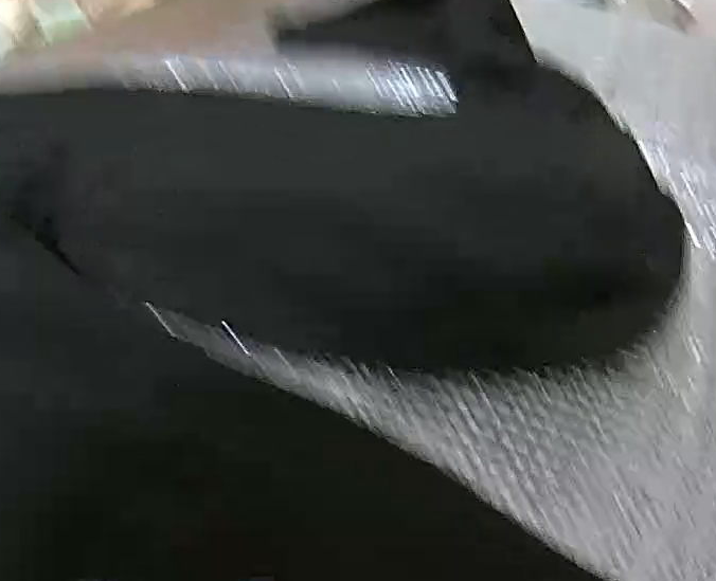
**Tell me if the surface at 142,574 is nearer to the camera than 200 mm.**
yes

**Which is the more distant of the surface at 87,51 and the surface at 657,116?**
the surface at 87,51

**Kindly provide the distance between the surface at 461,315 and the surface at 597,271. [millimeters]**
about 53 mm

**Estimate the camera's range to the surface at 428,369. [millimeters]**
about 201 mm

